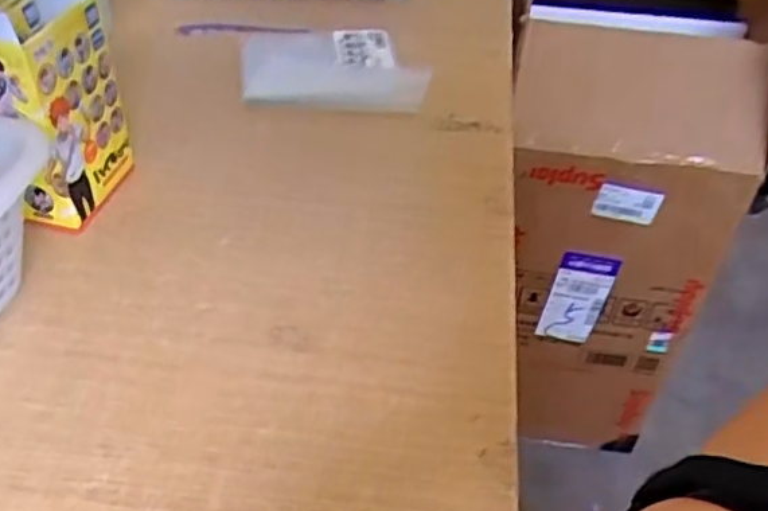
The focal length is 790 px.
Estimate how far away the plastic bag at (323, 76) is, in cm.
69.3
